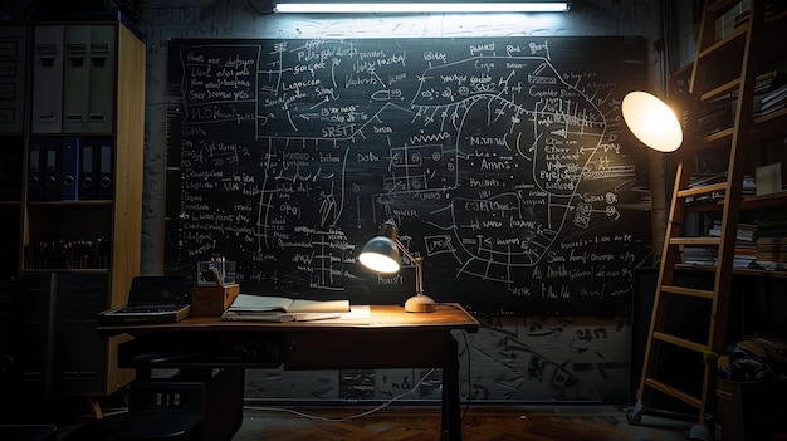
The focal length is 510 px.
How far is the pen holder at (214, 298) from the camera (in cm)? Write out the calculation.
Opposite edges: (191, 294), (239, 292)
Physical size ≈ 21.9 cm
Size in pixels = √((239 − 191)² + (294 − 292)²) = 48 px
Depth = focal length × physical size / size in pixels = 510 × 21.9 / 48 = 232.7 cm
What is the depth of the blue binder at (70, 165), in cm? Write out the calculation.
Opposite edges: (71, 137), (70, 200)
Physical size ≈ 37.9 cm
Size in pixels = √((71 − 70)² + (200 − 137)²) = 63 px
Depth = focal length × physical size / size in pixels = 510 × 37.9 / 63 = 306.8 cm
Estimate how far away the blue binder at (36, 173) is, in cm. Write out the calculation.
Opposite edges: (36, 138), (35, 200)
Physical size ≈ 37.3 cm
Size in pixels = √((36 − 35)² + (200 − 138)²) = 62 px
Depth = focal length × physical size / size in pixels = 510 × 37.3 / 62 = 306.8 cm
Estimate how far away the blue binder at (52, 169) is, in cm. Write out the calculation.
Opposite edges: (53, 137), (52, 200)
Physical size ≈ 37.6 cm
Size in pixels = √((53 − 52)² + (200 − 137)²) = 63 px
Depth = focal length × physical size / size in pixels = 510 × 37.6 / 63 = 304.4 cm
